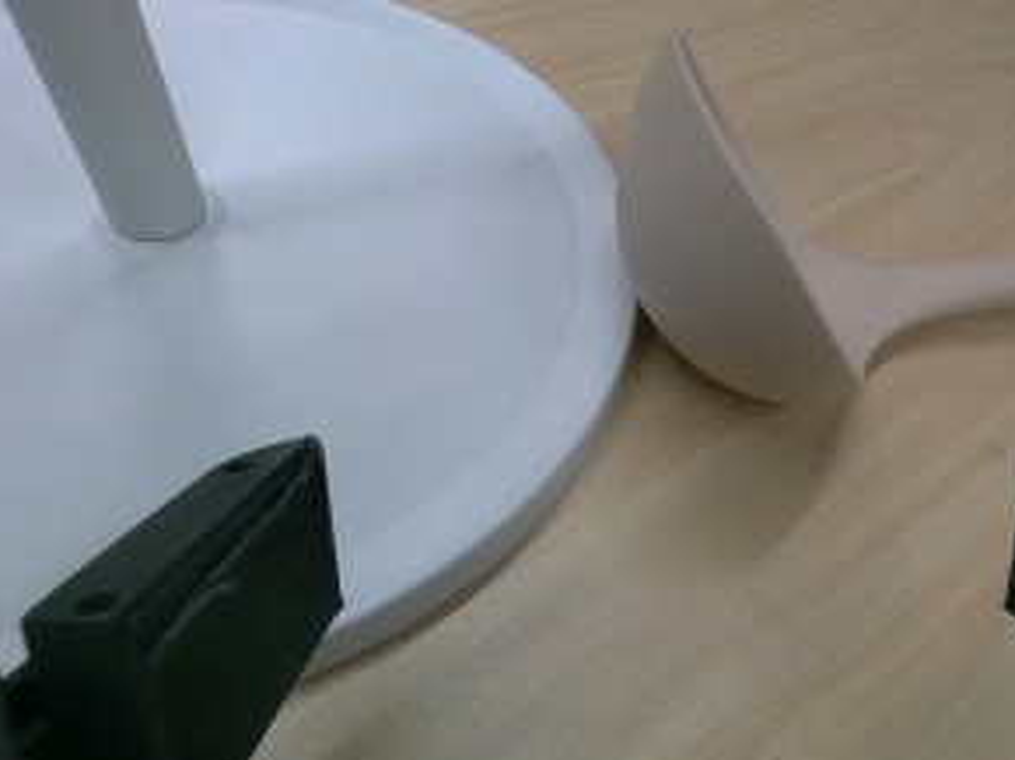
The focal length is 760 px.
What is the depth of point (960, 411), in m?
0.180
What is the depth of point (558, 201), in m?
0.183
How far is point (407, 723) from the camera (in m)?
0.122
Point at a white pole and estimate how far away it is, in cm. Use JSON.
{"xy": [85, 36], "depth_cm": 12.6}
